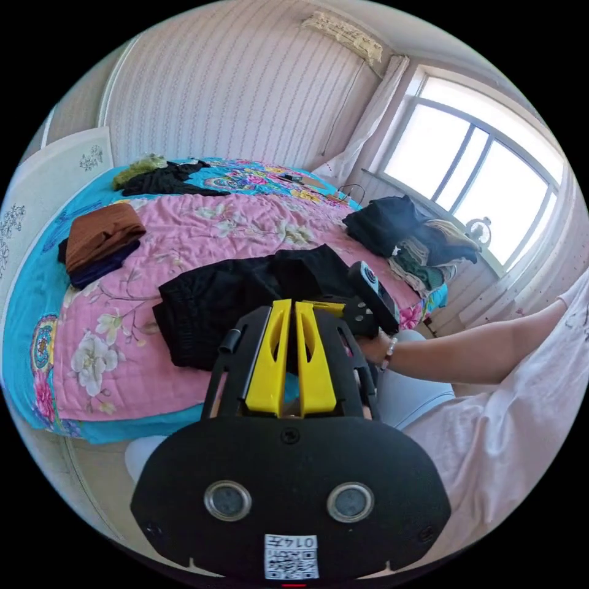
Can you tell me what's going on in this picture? A black gripper with yellow jaws is held in front of a bed with a floral cover, where dark garments and piles of clothes are laid out beside a bright window.
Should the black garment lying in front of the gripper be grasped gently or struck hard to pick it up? Gently
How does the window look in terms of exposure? Very bright and overexposed
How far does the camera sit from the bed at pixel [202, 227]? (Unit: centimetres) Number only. 55.7
